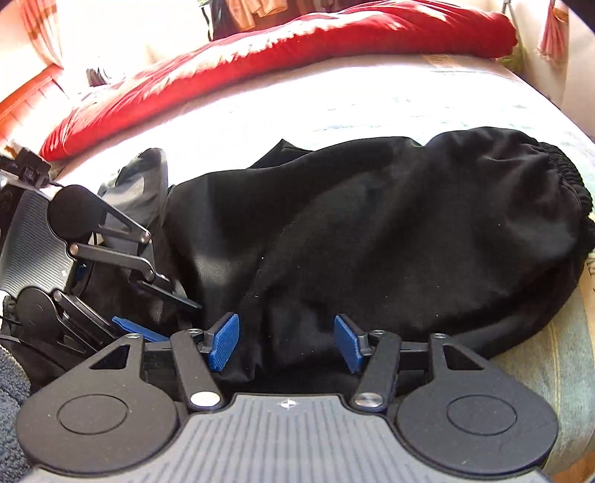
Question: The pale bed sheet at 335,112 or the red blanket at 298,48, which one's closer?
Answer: The pale bed sheet is nearer the lens.

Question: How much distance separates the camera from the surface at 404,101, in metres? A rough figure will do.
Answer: Depth: 0.37 metres.

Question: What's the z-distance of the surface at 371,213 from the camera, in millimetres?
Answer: I'd estimate 205 millimetres.

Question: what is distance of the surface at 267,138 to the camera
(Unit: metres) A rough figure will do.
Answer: The depth is 0.39 metres.

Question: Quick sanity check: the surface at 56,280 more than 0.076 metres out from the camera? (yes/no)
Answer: yes

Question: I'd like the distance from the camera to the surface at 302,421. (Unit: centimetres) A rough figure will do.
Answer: 5 centimetres or so.

